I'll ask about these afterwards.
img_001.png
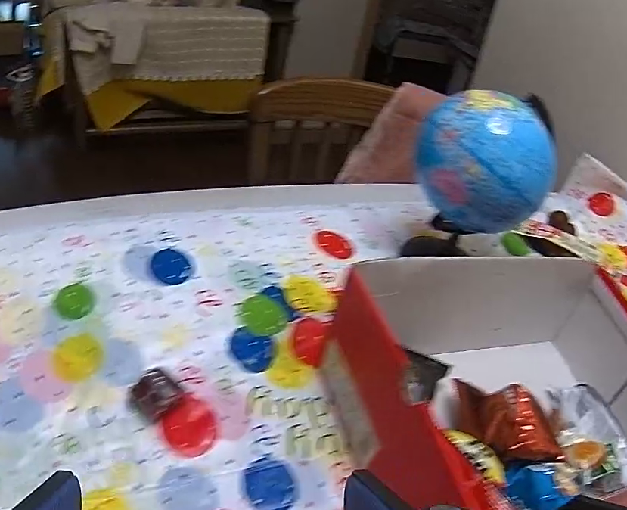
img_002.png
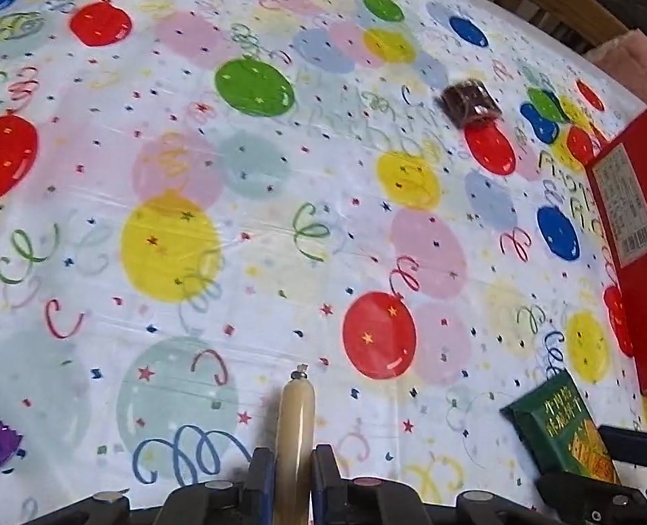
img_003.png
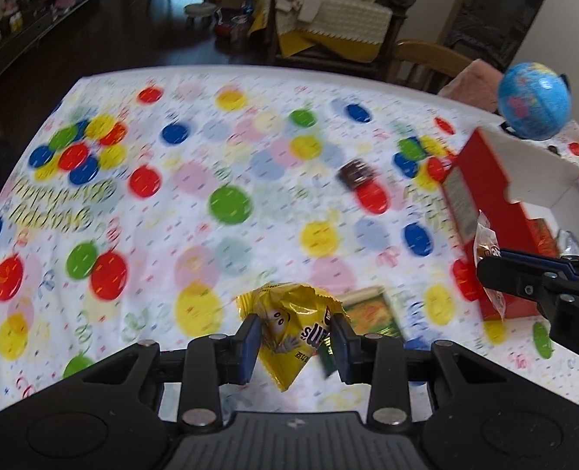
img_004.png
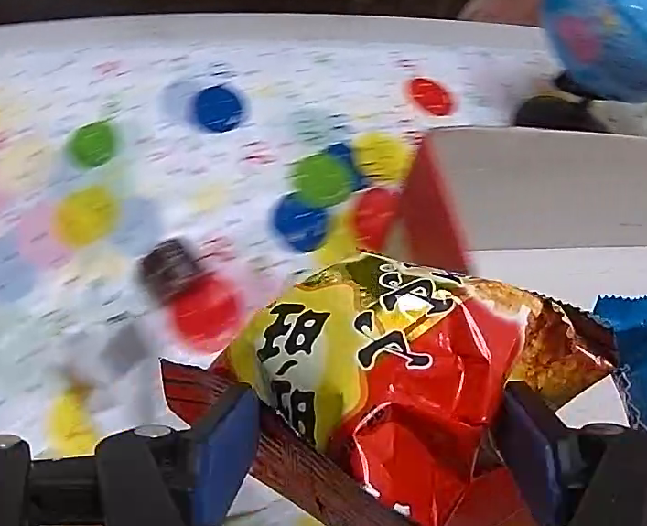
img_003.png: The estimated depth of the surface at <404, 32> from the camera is 1765mm.
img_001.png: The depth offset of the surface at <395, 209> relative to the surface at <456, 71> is -2640mm.
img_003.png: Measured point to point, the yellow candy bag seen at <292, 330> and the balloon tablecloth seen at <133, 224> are 236mm apart.
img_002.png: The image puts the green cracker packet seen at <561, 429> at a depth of 219mm.
